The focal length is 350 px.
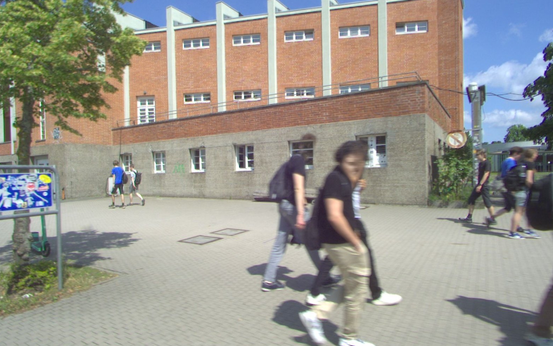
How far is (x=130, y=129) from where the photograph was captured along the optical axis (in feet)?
67.2

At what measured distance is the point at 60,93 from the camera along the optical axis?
213 inches

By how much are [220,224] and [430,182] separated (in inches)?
307

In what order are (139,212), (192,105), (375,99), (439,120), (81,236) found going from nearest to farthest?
1. (81,236)
2. (139,212)
3. (375,99)
4. (439,120)
5. (192,105)

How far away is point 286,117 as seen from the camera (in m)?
14.9

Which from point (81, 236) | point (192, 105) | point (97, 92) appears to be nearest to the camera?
point (97, 92)

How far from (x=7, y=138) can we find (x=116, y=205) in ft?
94.2

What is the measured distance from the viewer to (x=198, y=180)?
1761 centimetres

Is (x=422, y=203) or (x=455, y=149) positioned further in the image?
(x=455, y=149)

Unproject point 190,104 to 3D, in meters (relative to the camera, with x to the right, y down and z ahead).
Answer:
(-5.55, -4.21, 21.91)

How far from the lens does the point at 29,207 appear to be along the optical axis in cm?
402

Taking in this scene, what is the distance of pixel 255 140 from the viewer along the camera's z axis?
15.8m

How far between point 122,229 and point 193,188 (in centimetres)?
908

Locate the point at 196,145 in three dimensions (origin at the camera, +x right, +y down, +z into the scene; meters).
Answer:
(-4.18, -1.38, 17.69)

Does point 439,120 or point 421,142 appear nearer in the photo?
point 421,142

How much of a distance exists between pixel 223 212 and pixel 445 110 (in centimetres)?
1242

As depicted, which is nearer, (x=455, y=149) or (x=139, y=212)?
(x=139, y=212)

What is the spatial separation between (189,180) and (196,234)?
1053 cm

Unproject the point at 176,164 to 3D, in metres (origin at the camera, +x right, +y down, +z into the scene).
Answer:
(-5.44, -0.46, 18.45)

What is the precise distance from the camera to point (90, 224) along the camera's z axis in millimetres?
9677

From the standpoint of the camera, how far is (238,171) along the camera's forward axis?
53.5ft

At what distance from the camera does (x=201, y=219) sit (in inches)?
401

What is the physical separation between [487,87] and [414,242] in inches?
293
